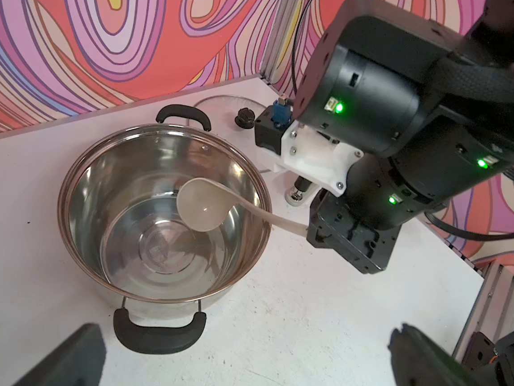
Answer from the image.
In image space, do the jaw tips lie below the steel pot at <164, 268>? yes
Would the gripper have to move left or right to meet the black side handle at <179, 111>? left
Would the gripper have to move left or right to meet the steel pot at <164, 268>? left
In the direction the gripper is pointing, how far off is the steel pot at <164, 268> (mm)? 271
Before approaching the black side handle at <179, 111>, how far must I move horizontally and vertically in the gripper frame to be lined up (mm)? 111 to the left; 49 down
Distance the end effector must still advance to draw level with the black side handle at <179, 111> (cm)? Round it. 41
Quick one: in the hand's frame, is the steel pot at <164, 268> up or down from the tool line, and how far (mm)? 228 down
